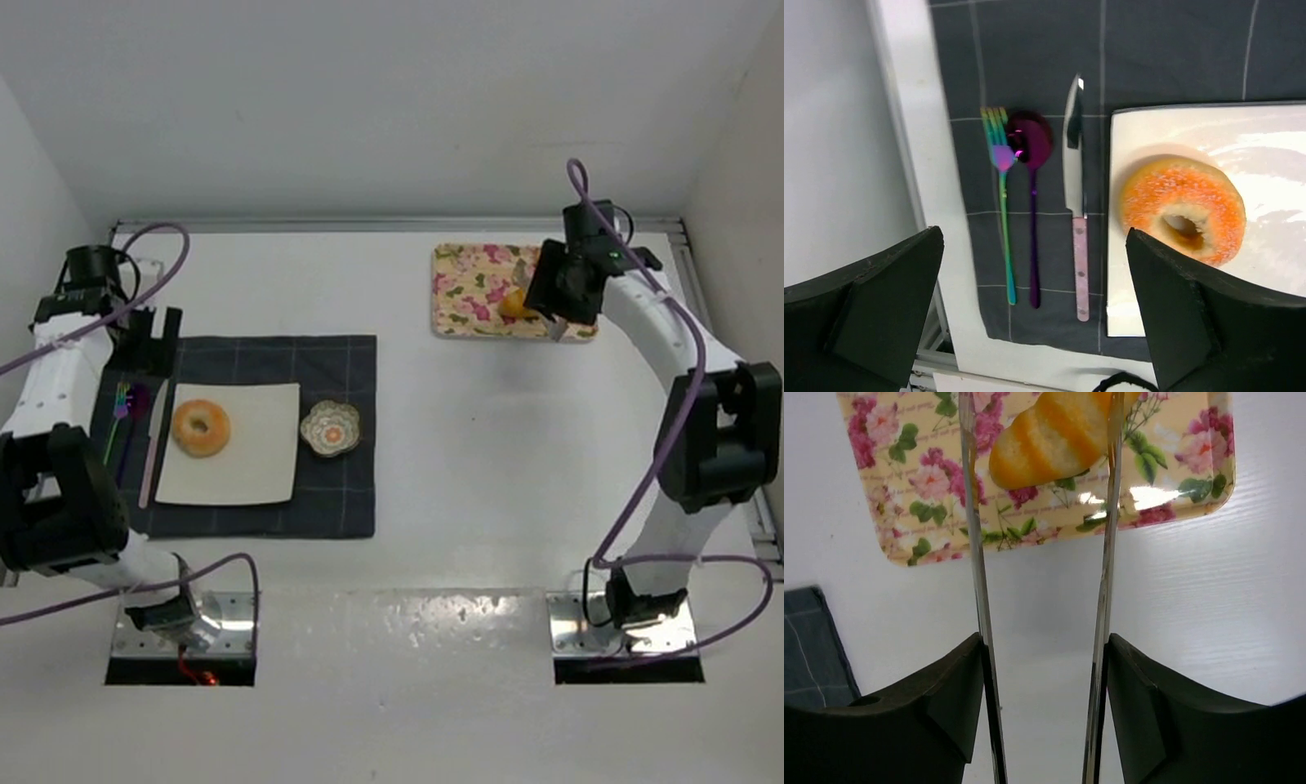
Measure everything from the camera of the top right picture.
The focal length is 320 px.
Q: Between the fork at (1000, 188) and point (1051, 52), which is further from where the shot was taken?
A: fork at (1000, 188)
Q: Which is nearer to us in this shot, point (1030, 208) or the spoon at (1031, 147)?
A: spoon at (1031, 147)
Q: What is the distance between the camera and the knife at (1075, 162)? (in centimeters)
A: 27.2
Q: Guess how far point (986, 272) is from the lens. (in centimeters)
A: 33.9
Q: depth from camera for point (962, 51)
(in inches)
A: 10.2
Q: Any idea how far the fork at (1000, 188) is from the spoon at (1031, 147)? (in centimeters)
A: 6.1
